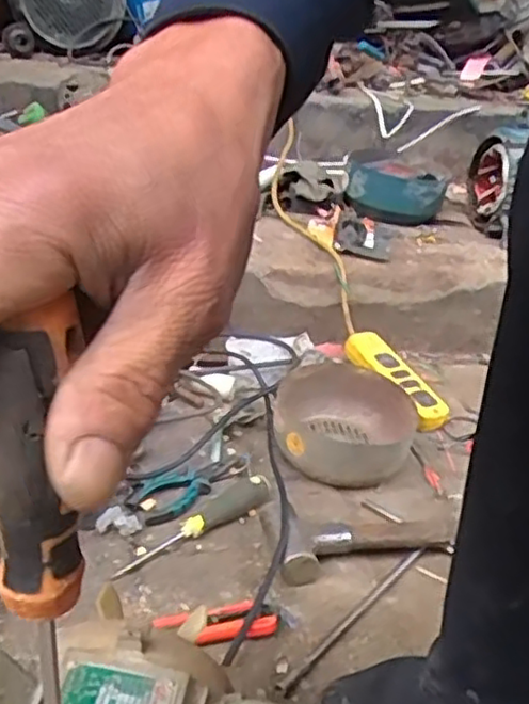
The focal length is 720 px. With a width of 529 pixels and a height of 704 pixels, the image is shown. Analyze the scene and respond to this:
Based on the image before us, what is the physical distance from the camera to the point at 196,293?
19.3 centimetres

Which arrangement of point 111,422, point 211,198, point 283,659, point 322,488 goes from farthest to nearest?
point 322,488, point 283,659, point 211,198, point 111,422

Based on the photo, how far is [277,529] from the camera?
750 mm

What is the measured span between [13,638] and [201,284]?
1.785 ft

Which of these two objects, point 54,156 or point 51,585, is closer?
point 54,156

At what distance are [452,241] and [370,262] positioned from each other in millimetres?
214

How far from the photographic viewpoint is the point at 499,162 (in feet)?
4.531

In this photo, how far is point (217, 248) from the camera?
0.200 meters

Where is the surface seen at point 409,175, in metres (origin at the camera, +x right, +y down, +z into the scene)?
(0.277, -0.339, 1.401)

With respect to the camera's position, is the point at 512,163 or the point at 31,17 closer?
the point at 512,163

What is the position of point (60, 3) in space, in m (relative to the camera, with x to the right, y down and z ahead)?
(-0.445, -0.759, 1.556)

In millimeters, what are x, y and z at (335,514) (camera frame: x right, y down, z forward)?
(83, 192, 851)

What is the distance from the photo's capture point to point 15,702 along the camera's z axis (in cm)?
37.3

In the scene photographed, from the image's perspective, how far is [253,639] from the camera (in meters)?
0.647

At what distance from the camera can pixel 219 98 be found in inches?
8.61

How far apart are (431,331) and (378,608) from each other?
25.16 inches

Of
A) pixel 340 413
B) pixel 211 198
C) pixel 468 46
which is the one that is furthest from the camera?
pixel 468 46

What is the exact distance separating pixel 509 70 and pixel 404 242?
2.985ft

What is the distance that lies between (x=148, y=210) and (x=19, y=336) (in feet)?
0.151

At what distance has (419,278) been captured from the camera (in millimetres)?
1225

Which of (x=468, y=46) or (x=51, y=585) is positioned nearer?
(x=51, y=585)

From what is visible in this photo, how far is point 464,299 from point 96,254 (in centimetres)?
110.9

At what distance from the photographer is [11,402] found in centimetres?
18.5
